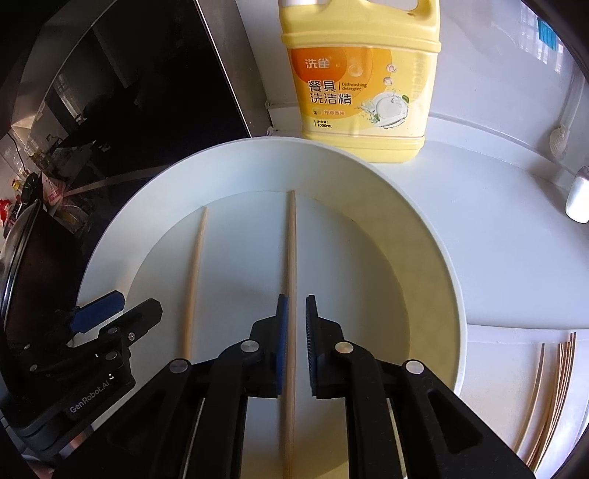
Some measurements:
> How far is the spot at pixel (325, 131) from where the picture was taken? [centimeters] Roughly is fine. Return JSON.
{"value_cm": 21}
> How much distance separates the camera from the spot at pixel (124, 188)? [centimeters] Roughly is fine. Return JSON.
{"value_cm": 34}
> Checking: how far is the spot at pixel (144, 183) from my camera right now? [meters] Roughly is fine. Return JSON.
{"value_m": 0.32}
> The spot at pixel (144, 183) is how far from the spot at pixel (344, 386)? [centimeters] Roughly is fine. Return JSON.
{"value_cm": 41}
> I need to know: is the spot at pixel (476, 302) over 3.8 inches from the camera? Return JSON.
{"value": true}
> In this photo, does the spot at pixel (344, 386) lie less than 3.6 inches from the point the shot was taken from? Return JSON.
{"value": true}
